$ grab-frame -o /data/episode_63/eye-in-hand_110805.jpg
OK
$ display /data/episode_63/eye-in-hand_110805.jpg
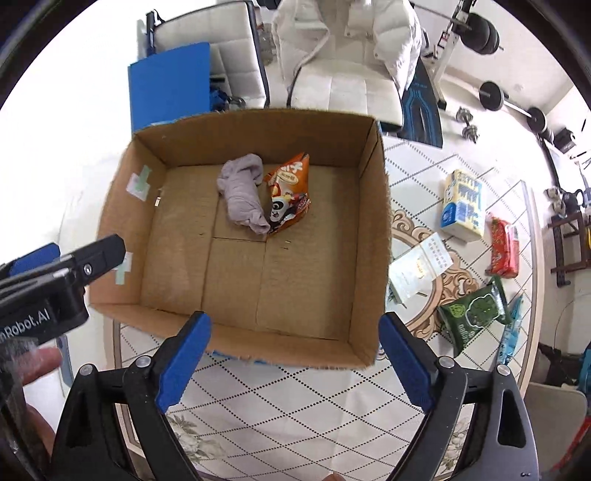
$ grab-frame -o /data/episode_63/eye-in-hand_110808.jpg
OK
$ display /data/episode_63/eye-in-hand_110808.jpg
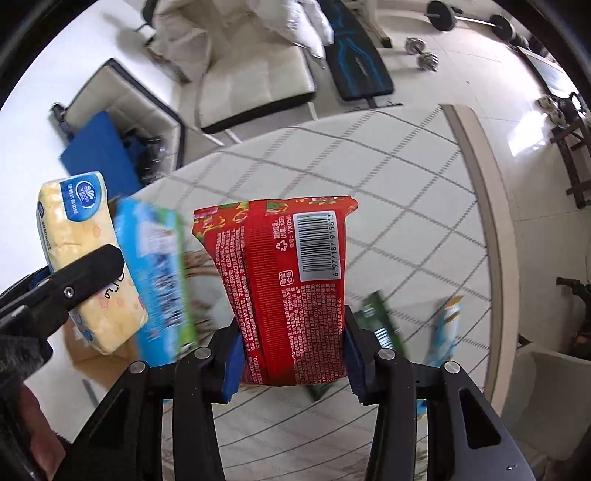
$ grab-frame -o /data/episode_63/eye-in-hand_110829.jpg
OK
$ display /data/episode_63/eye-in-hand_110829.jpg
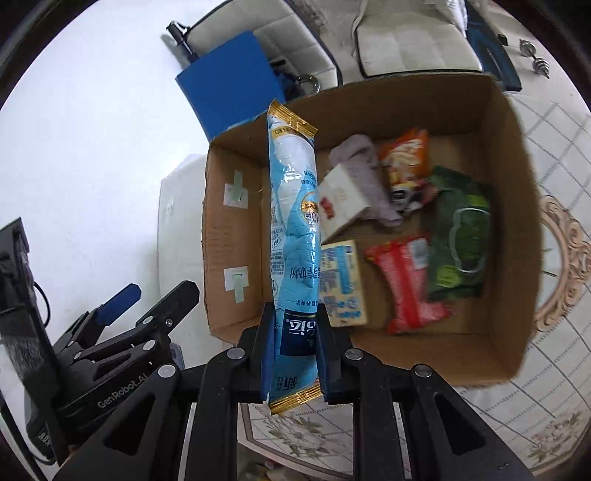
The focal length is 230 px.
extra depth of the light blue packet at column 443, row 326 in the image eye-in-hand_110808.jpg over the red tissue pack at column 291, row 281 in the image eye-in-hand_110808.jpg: 11.1cm.
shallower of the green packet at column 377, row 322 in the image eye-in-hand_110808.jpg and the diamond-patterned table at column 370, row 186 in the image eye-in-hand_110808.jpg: The green packet.
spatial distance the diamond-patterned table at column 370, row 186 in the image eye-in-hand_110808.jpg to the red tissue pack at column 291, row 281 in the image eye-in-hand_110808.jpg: 19.6cm.
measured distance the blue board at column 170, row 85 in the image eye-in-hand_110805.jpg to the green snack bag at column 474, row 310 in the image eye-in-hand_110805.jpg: 93.8cm.
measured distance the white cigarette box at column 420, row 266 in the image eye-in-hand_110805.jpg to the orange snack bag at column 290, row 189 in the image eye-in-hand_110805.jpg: 20.1cm.
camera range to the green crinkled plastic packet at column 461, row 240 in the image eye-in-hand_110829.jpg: 16.6cm.
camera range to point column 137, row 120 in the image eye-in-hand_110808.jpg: 59.7cm.
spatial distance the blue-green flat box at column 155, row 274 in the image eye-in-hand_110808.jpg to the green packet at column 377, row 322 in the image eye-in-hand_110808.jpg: 25.6cm.
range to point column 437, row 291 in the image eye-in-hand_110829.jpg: 18.1cm.
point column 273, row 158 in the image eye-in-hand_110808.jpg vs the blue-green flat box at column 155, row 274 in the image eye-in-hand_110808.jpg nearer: The blue-green flat box at column 155, row 274 in the image eye-in-hand_110808.jpg.
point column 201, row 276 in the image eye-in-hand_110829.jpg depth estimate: 44.0cm.
